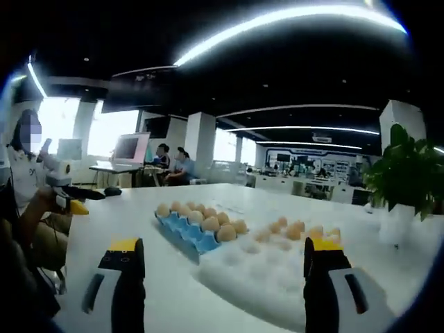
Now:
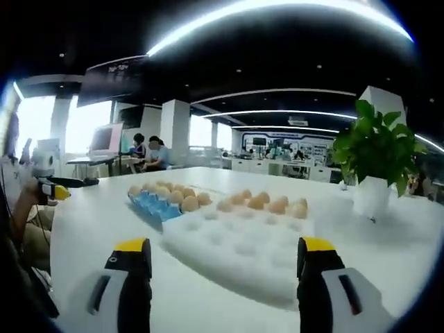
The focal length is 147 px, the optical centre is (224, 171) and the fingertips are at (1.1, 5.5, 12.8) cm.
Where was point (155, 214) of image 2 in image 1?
[188, 241]
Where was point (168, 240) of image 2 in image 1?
[205, 273]
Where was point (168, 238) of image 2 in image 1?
[205, 271]
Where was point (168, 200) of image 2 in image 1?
[202, 227]
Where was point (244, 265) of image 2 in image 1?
[281, 301]
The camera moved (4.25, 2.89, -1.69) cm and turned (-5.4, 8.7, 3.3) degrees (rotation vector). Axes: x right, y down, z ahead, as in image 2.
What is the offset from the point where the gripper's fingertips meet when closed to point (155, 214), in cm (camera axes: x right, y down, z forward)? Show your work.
Same point in image 1: (188, 241)
Lens distortion: too large to triangulate
Depth by eye ≈ 27.6 cm
Right of the camera ≈ -14.6 cm
Down from the camera ≈ 9.0 cm
Offset = (right, down, depth) − fingertips = (-14.6, 9.0, 27.6) − (1.1, 5.5, 12.8) = (-15.7, 3.5, 14.8) cm
If I closed now, would that point be between the fingertips? no
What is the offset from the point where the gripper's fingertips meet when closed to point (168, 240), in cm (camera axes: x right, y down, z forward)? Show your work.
Same point in image 1: (205, 273)
Lens distortion: too large to triangulate
Depth by eye ≈ 21.9 cm
Right of the camera ≈ -9.6 cm
Down from the camera ≈ 11.9 cm
Offset = (right, down, depth) − fingertips = (-9.6, 11.9, 21.9) − (1.1, 5.5, 12.8) = (-10.7, 6.4, 9.1) cm
If I closed now, would that point be between the fingertips? no
